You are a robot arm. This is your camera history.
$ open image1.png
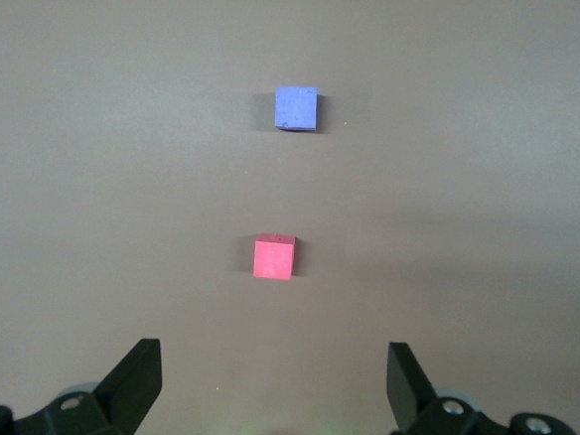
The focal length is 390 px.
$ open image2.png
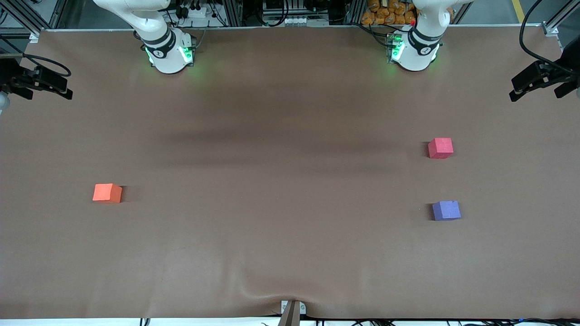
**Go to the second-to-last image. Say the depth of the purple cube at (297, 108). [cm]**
57.3

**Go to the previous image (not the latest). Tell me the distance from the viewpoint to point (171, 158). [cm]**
65.3

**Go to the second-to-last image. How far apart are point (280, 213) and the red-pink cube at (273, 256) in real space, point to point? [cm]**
8.4

